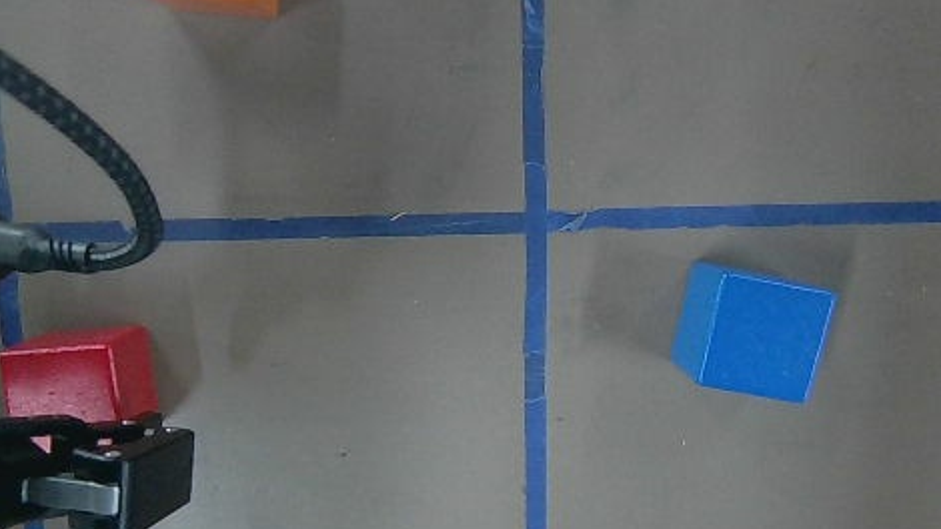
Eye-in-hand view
If a laser pointer held at the blue block at 751,329 put its dot on the red block at 93,375, in which direction across the image was it shining, left or right?
[1] right [2] left
2
If I push the red block at 93,375 from its left side, will it move toward the centre or away from the centre of the photo?
[1] away from the centre [2] toward the centre
2
